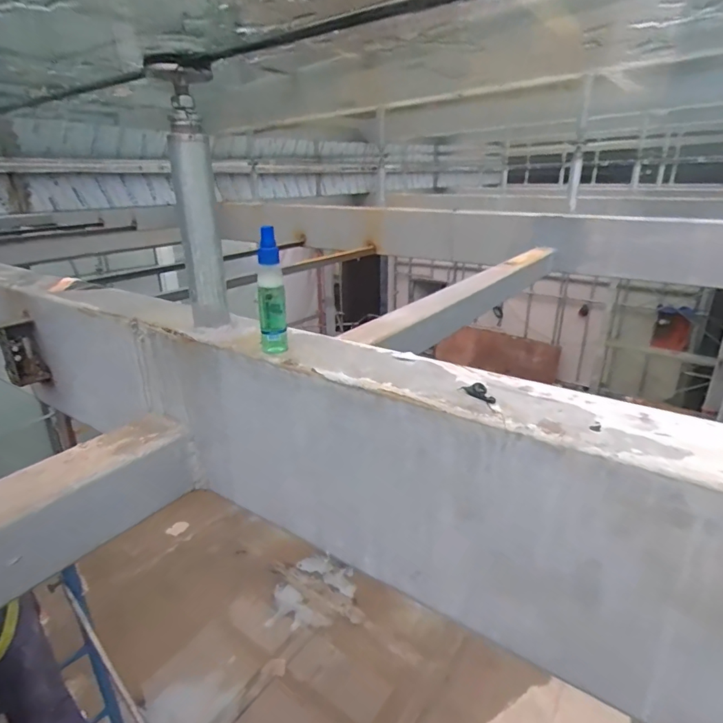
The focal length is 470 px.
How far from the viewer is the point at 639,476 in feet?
1.081

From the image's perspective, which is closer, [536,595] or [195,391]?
[536,595]

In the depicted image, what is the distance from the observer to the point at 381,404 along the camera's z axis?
0.443 metres

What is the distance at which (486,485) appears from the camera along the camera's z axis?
407 millimetres

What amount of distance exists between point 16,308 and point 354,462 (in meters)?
0.701

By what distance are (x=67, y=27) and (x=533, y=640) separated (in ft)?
3.098

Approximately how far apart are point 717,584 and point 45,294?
1.008 metres

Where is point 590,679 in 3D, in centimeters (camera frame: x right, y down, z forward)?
(19.6, 27.3, 40.6)

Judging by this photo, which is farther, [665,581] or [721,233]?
[721,233]

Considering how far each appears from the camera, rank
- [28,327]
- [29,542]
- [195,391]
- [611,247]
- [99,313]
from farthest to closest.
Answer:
[611,247] > [28,327] > [99,313] > [195,391] > [29,542]

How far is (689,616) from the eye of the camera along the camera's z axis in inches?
13.36

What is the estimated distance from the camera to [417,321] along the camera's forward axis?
3.804 feet

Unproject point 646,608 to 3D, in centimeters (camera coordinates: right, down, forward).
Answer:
(21.5, 18.6, 35.6)

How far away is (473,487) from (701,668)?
7.93 inches

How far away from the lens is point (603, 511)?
1.155ft

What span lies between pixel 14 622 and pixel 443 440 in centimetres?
140.5

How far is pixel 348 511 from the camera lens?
53.6cm

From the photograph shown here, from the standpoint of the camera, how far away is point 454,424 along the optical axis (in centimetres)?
40.3

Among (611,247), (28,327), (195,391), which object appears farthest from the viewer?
(611,247)

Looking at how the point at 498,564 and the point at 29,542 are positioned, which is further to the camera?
the point at 29,542

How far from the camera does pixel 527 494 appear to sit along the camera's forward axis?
386 millimetres

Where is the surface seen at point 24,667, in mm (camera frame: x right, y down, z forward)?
(-909, 825, 1275)

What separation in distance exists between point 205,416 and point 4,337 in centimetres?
50.3
